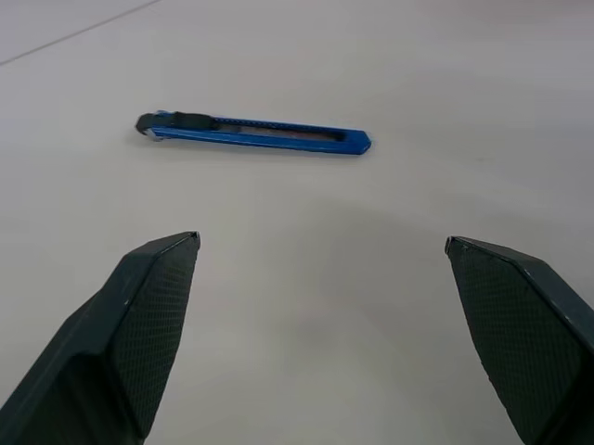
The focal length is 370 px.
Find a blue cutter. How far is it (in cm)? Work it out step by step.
Location: (254, 134)
Edges: (135, 123), (371, 141)
Size in the image = √((371 - 135)² + (141 - 123)²) = 237 px
Real size ≈ 12.1 cm
Depth = focal length · real size / size in the image = 370 · 12.1 / 237 = 18.9 cm
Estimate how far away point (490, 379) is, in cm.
8.0
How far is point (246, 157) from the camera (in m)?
0.18
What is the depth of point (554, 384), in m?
0.06
